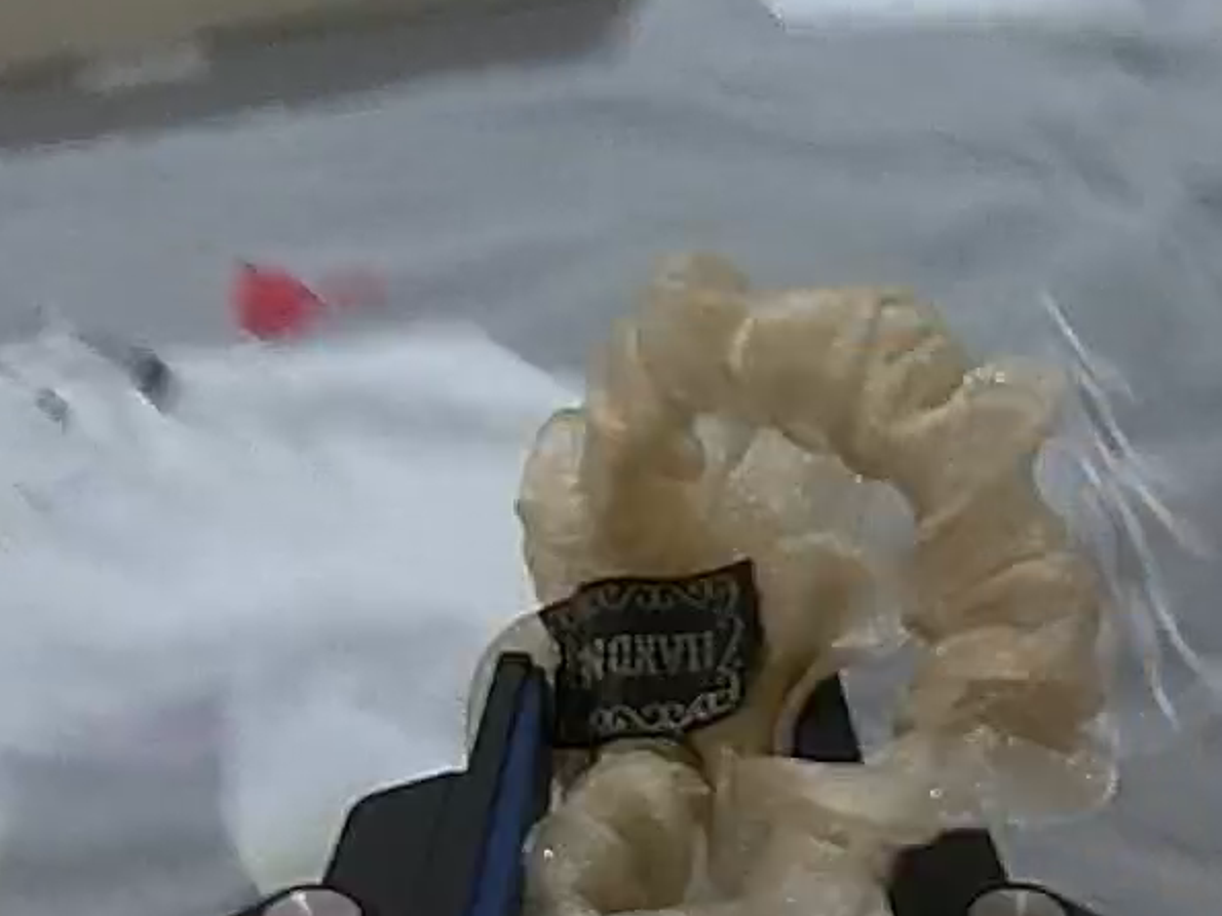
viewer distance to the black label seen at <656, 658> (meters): 0.114
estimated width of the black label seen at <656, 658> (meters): 0.019
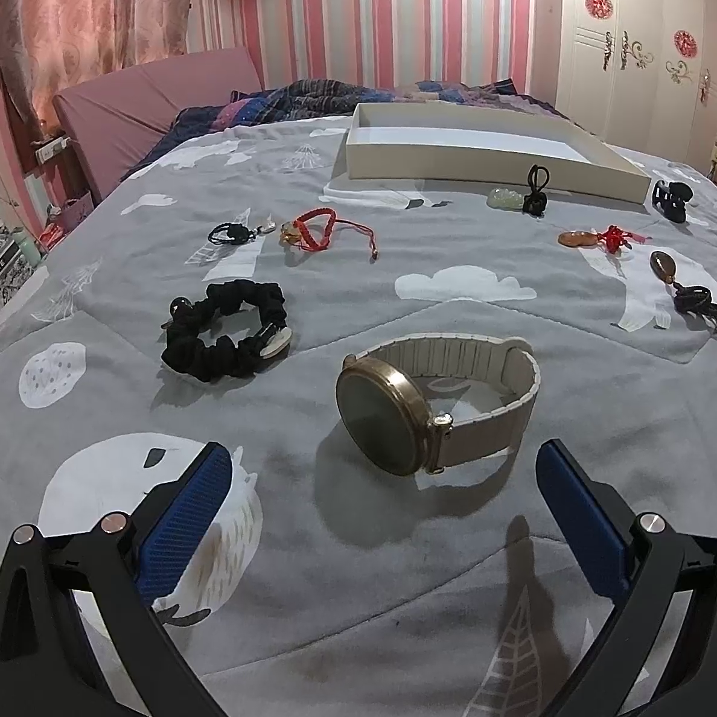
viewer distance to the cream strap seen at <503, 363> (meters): 0.151
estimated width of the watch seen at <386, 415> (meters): 0.077
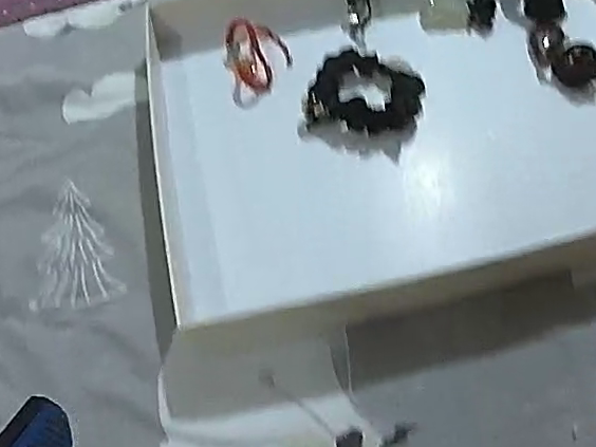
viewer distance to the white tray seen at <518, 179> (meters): 0.344
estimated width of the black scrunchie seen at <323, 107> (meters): 0.064
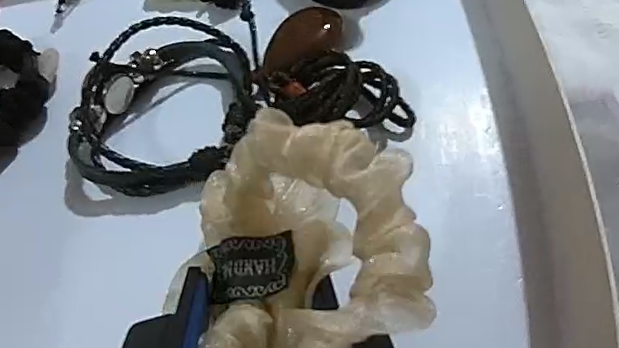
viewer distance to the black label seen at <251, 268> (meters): 0.112
